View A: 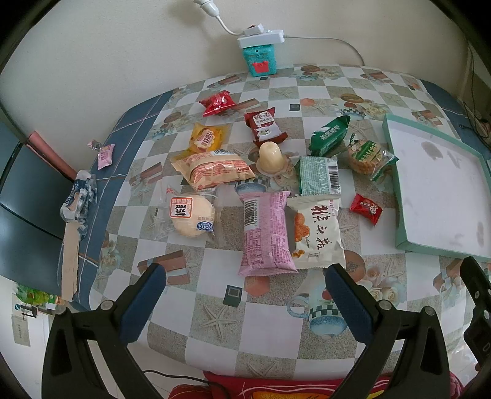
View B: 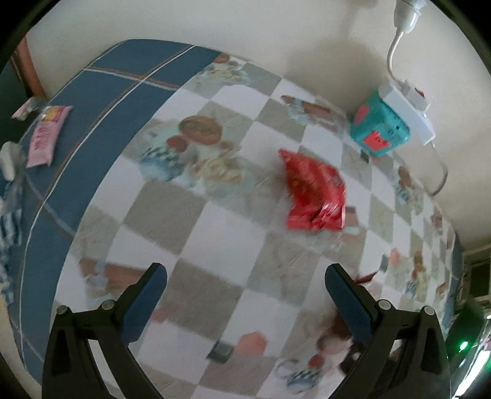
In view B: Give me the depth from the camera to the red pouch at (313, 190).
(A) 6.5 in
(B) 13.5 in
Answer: A
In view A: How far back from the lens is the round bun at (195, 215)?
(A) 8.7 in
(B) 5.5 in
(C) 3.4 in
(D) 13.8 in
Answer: A
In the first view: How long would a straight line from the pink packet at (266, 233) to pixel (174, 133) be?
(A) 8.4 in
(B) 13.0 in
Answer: B
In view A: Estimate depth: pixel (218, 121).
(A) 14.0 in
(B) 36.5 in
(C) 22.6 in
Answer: A
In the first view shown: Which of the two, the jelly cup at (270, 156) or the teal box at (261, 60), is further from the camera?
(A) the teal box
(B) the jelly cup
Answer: A
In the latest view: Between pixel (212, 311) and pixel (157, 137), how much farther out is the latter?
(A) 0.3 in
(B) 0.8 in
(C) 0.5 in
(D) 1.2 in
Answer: D
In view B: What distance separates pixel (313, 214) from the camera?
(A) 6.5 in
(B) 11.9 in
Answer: A
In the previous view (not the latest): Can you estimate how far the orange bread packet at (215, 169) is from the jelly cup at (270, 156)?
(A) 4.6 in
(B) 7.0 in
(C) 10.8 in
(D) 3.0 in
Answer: D
